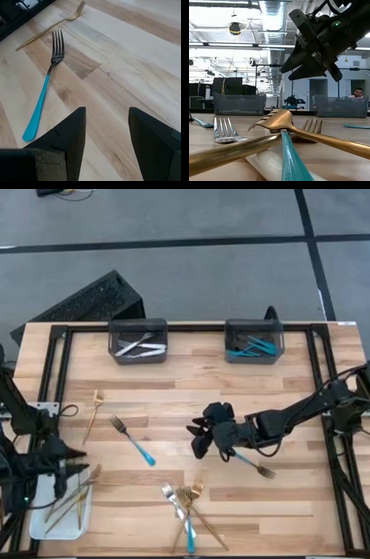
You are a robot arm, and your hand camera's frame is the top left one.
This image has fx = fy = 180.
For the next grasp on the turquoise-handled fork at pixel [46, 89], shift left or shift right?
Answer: left
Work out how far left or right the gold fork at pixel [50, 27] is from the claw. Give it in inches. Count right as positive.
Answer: -4.1
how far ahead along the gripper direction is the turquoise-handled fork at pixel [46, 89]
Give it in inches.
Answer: 6.7
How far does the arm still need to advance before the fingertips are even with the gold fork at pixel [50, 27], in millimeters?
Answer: 321
